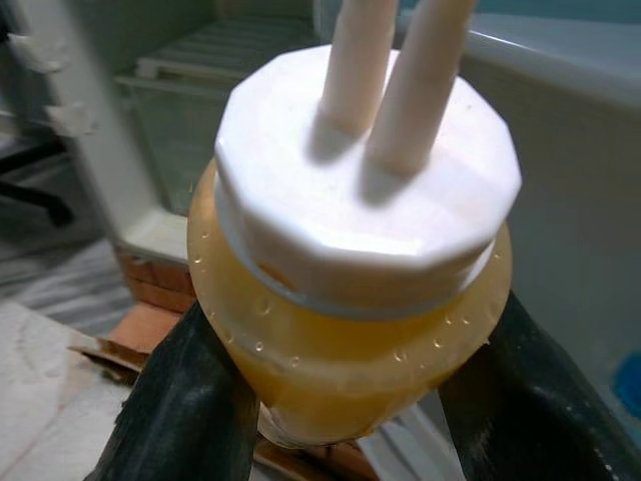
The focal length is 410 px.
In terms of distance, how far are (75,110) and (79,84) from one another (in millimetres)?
31

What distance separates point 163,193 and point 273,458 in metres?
0.418

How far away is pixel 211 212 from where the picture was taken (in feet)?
0.200

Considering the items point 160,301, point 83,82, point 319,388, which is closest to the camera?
point 319,388

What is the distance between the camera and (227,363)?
6.1 cm

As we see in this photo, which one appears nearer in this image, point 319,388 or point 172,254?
point 319,388

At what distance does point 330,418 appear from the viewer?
6.4cm

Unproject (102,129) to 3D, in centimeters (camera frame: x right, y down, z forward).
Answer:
(-28.5, -13.9, 53.0)

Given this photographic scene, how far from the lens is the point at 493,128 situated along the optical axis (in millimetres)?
62

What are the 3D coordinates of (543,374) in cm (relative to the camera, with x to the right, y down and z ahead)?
(3.2, 2.0, 5.9)

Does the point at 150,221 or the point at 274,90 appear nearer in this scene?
the point at 274,90

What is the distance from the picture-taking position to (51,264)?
0.924 m

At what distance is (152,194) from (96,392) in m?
0.358

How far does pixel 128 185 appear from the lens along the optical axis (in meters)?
0.592

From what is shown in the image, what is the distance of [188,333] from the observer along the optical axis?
2.44 inches

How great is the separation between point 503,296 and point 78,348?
795 millimetres

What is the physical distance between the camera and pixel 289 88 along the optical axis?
62 mm

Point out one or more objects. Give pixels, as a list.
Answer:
- white cap [351, 301]
